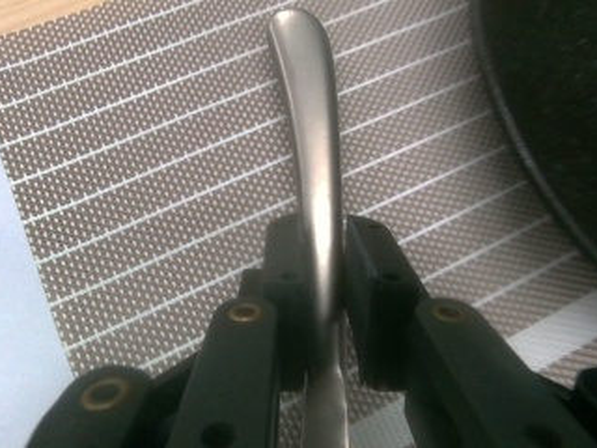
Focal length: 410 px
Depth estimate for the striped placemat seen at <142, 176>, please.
11.8 cm
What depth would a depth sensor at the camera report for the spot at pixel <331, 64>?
10.7 cm
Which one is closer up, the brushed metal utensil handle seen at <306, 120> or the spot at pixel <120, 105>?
the brushed metal utensil handle seen at <306, 120>
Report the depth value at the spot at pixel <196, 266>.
11.3 cm
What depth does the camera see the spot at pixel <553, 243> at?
12.4 cm
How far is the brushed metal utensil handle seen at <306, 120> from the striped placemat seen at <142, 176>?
5.2 cm
